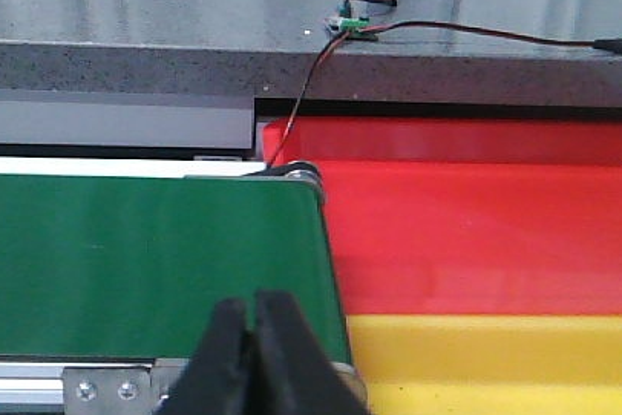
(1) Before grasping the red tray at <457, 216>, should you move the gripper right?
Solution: yep
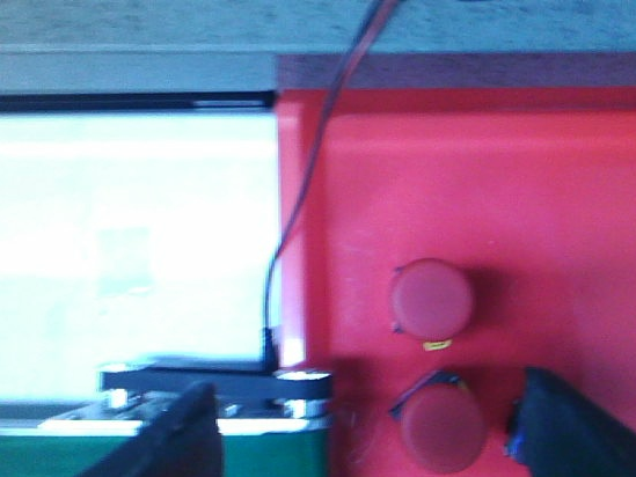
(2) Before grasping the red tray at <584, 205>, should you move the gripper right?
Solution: yep
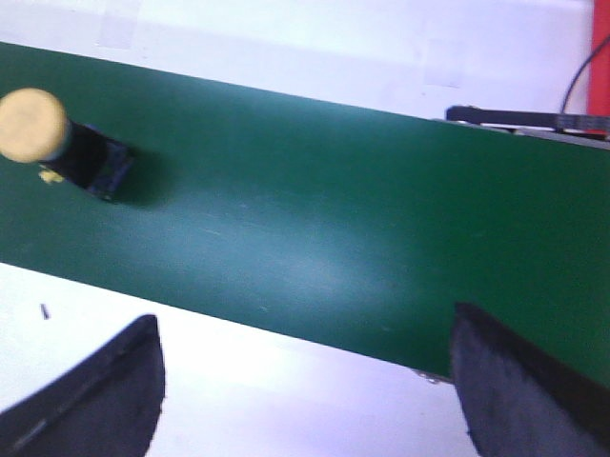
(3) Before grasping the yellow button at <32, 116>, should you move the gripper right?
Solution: nope
